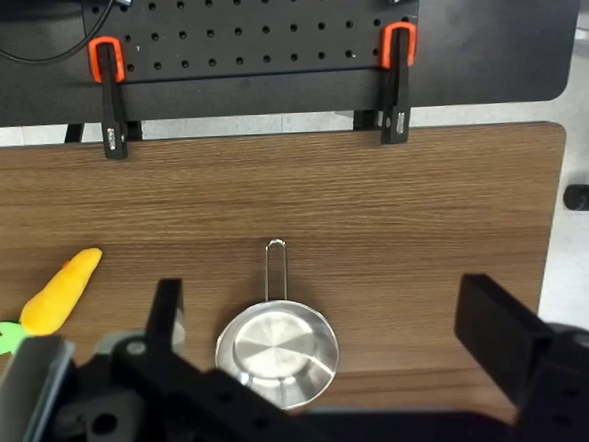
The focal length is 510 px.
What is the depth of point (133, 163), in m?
0.513
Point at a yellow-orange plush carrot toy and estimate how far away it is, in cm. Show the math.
Location: (49, 308)
Edge pixels: (26, 332), (102, 255)
Size in pixels = sqrt((102 - 26)^2 + (332 - 255)^2) = 108 px
Real size: about 10.5 cm
Distance = focal length * real size / size in pixels = 510 * 10.5 / 108 = 49.6 cm
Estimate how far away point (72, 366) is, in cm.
10.9
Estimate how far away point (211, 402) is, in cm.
8.9
